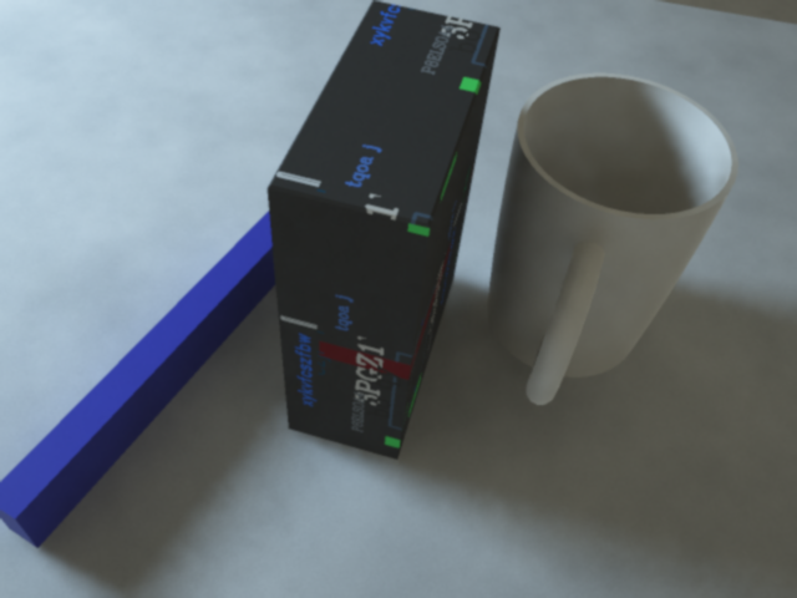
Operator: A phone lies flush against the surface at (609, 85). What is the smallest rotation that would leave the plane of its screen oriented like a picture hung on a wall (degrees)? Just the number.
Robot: 0
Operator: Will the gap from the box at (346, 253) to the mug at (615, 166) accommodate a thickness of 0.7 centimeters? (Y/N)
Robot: Y.
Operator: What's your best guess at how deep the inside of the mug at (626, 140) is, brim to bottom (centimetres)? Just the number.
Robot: 9.0
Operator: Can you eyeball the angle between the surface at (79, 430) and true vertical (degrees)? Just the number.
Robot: 90
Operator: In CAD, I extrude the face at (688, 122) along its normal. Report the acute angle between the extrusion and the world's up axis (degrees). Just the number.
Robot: 90
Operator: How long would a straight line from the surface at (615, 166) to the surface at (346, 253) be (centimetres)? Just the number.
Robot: 15.0
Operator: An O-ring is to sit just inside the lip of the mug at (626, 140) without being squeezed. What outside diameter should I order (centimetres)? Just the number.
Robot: 6.9
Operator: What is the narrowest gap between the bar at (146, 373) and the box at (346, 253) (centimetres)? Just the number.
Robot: 2.6
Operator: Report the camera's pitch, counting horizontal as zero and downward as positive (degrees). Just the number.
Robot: 51
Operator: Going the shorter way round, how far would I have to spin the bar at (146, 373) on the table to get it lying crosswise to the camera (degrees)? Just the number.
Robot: 60
